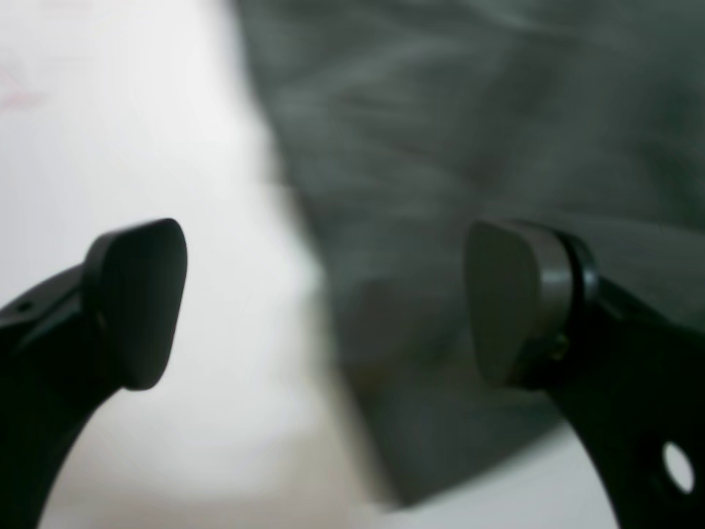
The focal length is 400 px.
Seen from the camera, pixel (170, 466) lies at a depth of 22.6 centimeters.
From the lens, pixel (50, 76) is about 25.0 centimeters away.
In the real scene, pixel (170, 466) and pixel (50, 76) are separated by 25.8 centimeters, point to point.
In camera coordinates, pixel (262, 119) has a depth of 18.9 centimeters.
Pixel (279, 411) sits 19.4 centimeters from the camera.
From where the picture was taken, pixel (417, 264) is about 16.5 centimeters away.
